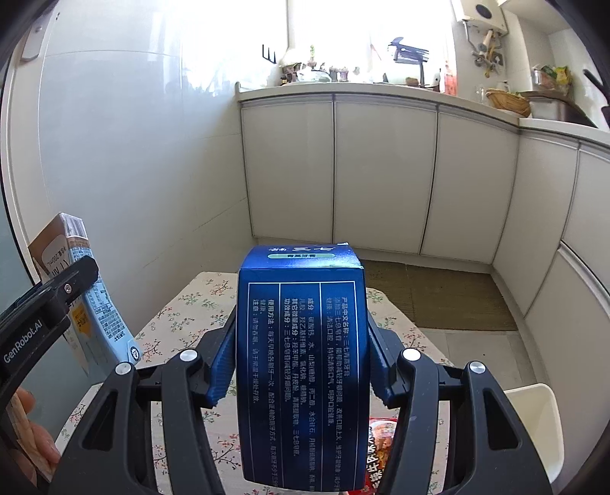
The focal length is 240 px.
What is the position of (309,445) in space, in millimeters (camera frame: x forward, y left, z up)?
(71, -4, -78)

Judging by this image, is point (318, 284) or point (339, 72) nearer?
point (318, 284)

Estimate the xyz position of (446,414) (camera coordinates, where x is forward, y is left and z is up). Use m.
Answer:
(0.228, -0.210, -0.234)

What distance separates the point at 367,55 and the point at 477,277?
55.87 inches

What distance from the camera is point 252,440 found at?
0.072 meters

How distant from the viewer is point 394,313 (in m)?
0.430

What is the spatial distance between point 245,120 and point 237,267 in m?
0.650

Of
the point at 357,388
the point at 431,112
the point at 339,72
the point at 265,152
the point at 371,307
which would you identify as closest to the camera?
the point at 357,388

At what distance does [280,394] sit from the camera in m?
0.080

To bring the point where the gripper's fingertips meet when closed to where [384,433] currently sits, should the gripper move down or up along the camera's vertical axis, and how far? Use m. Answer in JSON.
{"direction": "down", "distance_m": 0.161}

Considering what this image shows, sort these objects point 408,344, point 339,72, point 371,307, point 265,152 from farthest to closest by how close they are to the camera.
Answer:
point 339,72 > point 265,152 > point 371,307 > point 408,344

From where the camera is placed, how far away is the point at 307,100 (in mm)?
764

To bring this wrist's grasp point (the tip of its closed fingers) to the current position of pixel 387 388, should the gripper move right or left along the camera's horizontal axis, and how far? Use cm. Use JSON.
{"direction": "right", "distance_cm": 2.7}

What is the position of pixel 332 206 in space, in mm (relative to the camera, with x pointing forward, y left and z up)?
(956, -132, 189)

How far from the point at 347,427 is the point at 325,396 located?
0.017 metres

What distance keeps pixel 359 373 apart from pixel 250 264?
0.213 ft

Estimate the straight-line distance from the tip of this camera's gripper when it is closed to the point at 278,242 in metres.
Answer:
1.015

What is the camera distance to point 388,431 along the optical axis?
0.188 meters

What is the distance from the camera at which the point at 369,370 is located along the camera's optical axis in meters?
0.082

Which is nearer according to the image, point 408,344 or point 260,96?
point 408,344

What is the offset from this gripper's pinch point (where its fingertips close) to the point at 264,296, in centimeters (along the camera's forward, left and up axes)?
(-3.6, 1.6, 1.9)

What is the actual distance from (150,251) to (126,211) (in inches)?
5.40

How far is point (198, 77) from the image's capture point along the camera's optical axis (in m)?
0.569

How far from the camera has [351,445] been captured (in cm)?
7.1

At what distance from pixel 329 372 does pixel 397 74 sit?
53.03 inches

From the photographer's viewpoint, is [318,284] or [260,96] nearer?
[318,284]

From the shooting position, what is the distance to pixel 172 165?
584 millimetres
